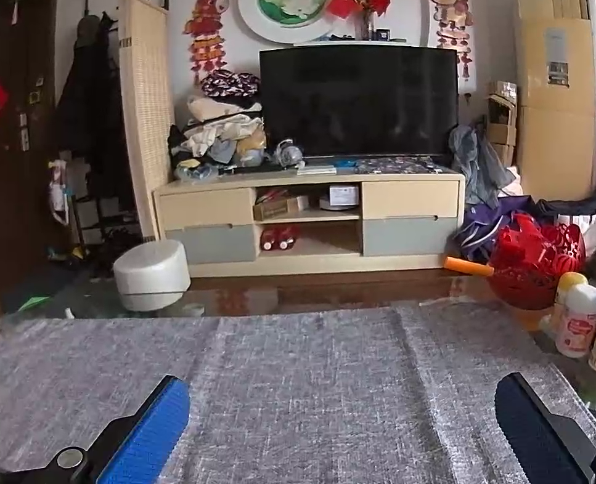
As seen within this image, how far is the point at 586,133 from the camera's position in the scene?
147.4cm

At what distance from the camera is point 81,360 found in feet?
1.793

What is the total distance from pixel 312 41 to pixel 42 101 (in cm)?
185.9

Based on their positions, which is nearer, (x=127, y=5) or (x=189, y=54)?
(x=127, y=5)

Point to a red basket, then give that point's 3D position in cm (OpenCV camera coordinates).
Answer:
(537, 264), at (39.5, 3.1, 53.8)

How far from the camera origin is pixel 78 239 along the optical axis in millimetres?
2188

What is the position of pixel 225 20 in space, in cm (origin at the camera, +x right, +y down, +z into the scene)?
(-45.9, -133.0, 196.7)

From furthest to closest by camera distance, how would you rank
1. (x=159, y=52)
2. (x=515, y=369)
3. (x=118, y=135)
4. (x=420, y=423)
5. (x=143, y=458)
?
(x=118, y=135) > (x=159, y=52) > (x=515, y=369) > (x=420, y=423) > (x=143, y=458)

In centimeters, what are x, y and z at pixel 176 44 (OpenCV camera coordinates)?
(-76.2, -121.4, 201.4)

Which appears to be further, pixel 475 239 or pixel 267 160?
pixel 267 160

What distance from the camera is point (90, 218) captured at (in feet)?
7.194

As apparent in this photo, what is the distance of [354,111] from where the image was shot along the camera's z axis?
196.8 centimetres

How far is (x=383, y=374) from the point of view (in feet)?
1.554

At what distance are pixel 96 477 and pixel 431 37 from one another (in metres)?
2.388

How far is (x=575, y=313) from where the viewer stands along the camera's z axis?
426mm

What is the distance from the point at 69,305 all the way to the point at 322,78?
5.521 ft

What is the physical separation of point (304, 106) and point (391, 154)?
546 millimetres

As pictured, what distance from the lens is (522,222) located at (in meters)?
0.666
